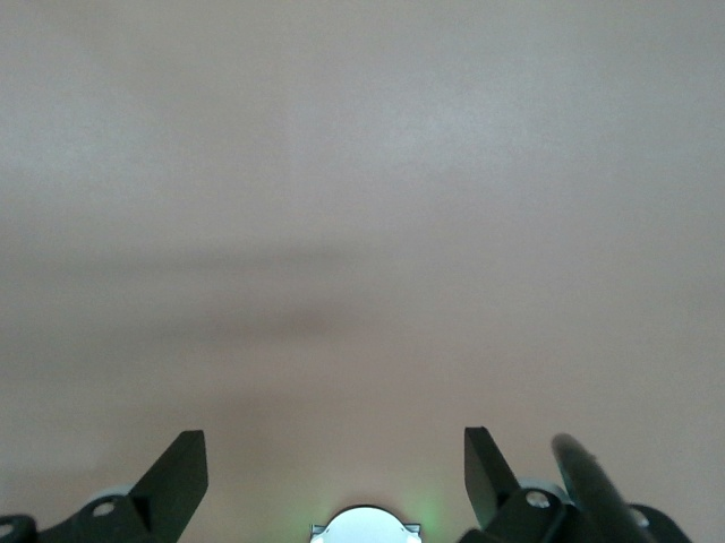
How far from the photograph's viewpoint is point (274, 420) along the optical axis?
2.319ft

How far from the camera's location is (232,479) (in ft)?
2.397

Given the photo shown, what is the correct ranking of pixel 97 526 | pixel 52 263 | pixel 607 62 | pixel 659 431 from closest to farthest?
pixel 97 526, pixel 607 62, pixel 52 263, pixel 659 431

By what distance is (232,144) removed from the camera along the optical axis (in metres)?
0.616

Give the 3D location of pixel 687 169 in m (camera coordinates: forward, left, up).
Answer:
(0.616, -0.456, 0.148)

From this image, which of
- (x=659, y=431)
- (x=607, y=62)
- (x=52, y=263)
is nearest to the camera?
(x=607, y=62)

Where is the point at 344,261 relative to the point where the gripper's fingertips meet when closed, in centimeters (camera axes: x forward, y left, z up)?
(48.6, 1.9, 7.7)

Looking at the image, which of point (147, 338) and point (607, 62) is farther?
point (147, 338)

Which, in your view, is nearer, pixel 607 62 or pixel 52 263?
pixel 607 62

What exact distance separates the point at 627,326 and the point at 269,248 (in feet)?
1.825

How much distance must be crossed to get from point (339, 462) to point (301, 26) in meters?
0.660

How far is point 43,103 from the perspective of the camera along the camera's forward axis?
1.984 ft

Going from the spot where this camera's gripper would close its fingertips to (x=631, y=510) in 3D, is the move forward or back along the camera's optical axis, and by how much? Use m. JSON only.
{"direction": "back", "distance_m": 0.068}

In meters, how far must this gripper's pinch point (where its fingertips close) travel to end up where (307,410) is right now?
0.568

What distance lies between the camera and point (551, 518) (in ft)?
0.332

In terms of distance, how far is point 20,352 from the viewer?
0.685 metres

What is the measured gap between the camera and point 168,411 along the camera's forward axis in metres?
0.705

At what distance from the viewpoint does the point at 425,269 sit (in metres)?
0.652

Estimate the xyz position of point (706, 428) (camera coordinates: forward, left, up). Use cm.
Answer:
(70.2, -55.1, -25.1)

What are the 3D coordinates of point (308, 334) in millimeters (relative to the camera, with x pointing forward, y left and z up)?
(675, 87, -94)

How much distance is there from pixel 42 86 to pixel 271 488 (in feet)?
2.288

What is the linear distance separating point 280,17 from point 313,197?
241 millimetres

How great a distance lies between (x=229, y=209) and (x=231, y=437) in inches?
14.57

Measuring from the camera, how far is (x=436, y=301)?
26.06 inches

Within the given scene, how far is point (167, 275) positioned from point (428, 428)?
47.4cm

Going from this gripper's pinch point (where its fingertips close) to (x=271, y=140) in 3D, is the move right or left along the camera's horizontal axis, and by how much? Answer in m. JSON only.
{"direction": "left", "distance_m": 0.121}

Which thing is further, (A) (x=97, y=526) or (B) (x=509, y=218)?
(B) (x=509, y=218)
